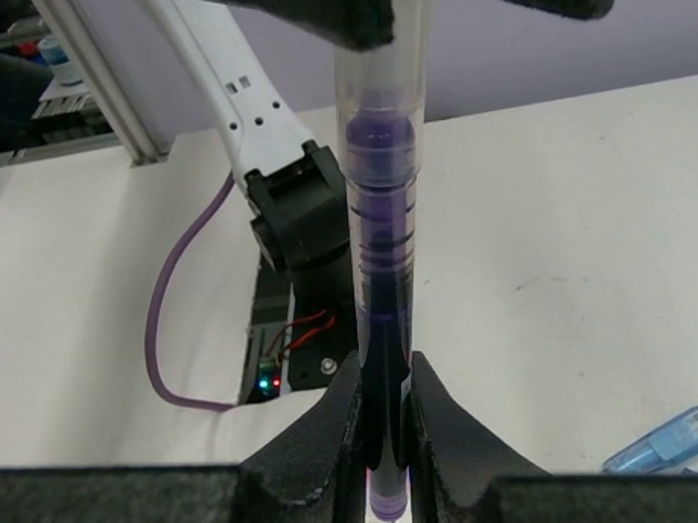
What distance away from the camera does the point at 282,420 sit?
1.542 feet

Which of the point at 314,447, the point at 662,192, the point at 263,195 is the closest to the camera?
the point at 314,447

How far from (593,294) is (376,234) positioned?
0.437m

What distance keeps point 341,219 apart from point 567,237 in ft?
0.719

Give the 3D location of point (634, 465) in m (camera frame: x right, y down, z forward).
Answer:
(0.186, 0.133, 0.371)

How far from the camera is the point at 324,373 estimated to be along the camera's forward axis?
1.586 feet

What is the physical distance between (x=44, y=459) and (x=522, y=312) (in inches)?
16.22

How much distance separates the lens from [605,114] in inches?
24.71

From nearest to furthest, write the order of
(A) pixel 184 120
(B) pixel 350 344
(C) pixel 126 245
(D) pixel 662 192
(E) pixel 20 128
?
(B) pixel 350 344
(D) pixel 662 192
(C) pixel 126 245
(A) pixel 184 120
(E) pixel 20 128

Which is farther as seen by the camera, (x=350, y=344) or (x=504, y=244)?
(x=504, y=244)

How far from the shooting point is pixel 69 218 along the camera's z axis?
726mm

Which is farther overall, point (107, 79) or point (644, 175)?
point (107, 79)

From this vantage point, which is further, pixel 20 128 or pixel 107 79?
pixel 20 128

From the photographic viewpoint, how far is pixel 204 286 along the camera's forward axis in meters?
0.594

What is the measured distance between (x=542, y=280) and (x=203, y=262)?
0.334 m

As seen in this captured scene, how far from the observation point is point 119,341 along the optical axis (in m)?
0.574

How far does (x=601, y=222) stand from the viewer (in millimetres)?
530

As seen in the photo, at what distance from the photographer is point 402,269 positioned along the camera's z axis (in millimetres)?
97

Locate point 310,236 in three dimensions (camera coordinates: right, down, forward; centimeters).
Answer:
(-2.7, -1.8, 44.2)

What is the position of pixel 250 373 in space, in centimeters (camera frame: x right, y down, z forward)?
(-8.3, 9.5, 51.1)

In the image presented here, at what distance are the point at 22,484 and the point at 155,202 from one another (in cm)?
70.4

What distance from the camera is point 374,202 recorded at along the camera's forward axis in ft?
0.293

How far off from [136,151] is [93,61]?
120 mm
